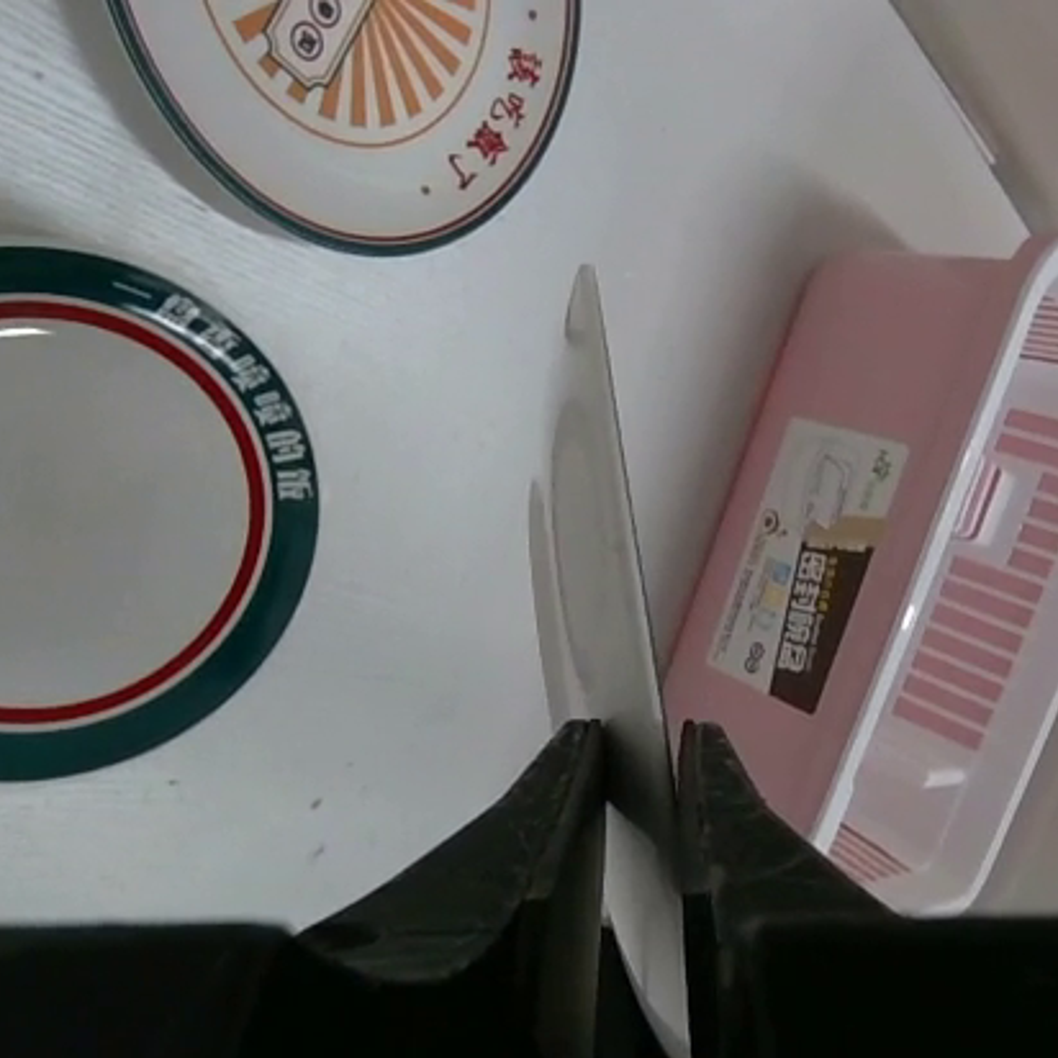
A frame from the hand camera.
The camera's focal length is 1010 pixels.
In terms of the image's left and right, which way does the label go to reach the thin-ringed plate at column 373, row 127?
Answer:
left
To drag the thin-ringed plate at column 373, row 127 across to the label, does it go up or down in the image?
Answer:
down
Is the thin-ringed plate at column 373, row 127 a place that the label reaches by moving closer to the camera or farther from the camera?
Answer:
closer
